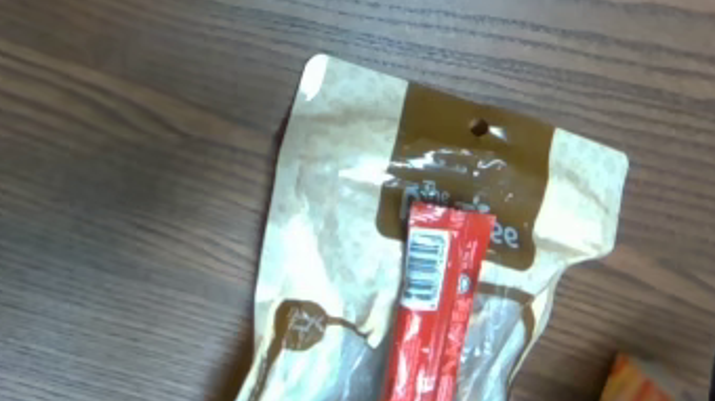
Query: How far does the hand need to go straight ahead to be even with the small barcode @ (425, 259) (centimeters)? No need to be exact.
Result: 14
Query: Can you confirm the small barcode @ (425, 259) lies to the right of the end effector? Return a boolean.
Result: True
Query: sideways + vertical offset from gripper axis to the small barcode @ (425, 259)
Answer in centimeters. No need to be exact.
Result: right: 3, then down: 10
